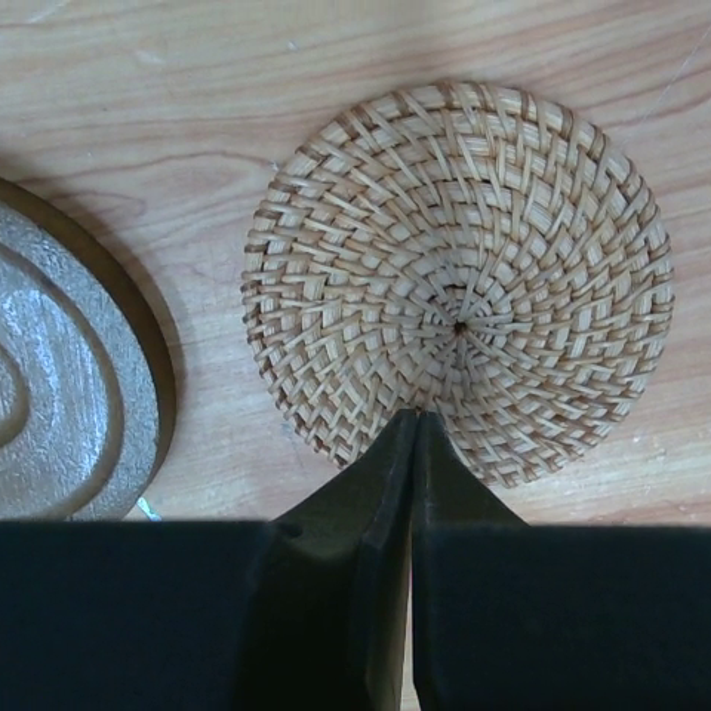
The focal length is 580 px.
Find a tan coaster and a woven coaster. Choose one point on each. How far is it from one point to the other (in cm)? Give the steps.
Tan coaster: at (71, 376), depth ≈ 14.0 cm
Woven coaster: at (456, 252), depth ≈ 13.6 cm
Difference across the image ≈ 9.9 cm
Depth difference = 14.0 − 13.6 = 0.4 cm
Straight-line distance = √(difference across the image² + depth difference²) = √(9.9² + 0.4²) = 9.9 cm
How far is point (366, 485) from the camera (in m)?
0.09
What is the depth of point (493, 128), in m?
0.13
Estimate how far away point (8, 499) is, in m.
0.15
